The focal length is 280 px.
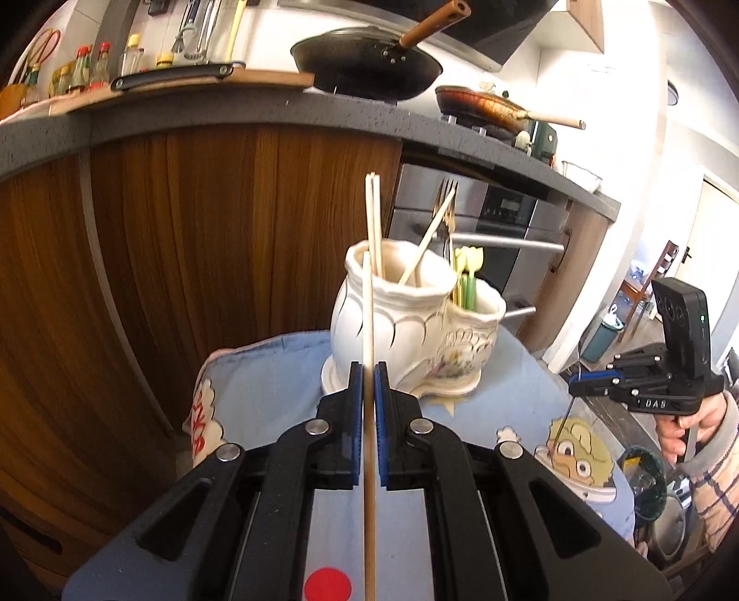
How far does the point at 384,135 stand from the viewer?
1.138ft

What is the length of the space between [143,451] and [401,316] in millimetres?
526

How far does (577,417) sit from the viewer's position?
0.283 m

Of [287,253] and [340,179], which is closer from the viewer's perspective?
[340,179]

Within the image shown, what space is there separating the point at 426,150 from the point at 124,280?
54.1 centimetres

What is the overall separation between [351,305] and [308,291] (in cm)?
27.9

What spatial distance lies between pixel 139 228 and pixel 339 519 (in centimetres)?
41.6

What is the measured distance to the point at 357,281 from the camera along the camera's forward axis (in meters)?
0.192

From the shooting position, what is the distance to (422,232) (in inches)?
19.35

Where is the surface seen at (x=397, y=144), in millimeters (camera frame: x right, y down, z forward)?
(48, -238, 379)

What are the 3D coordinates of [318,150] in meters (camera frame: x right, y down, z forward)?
(-0.065, -0.206, 0.343)

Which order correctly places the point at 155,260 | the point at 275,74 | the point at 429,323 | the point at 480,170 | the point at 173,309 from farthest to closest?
the point at 480,170 → the point at 173,309 → the point at 155,260 → the point at 275,74 → the point at 429,323

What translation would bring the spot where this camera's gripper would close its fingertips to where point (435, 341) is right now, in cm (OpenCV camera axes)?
(5.4, -0.5, 8.2)

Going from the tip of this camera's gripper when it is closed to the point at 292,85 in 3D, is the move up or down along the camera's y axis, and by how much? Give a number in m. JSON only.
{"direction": "up", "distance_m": 0.275}

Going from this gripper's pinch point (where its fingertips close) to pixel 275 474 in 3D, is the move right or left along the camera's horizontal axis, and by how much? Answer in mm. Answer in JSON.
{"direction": "left", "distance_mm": 22}

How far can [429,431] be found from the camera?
0.246 feet

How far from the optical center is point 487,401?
30.1 cm

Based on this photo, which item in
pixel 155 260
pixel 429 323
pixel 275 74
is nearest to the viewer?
pixel 429 323

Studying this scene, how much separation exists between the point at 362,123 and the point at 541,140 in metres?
1.051

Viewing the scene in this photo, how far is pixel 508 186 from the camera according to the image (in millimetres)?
546

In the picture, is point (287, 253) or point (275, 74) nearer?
point (275, 74)

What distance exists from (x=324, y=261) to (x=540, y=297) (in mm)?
754

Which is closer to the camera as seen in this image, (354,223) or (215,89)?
(215,89)

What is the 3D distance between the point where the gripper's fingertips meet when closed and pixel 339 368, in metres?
0.116

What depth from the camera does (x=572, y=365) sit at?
3.842ft

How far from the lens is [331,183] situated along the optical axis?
37.9 cm

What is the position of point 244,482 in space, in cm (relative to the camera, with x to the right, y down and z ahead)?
(-3.3, 4.9, 6.1)
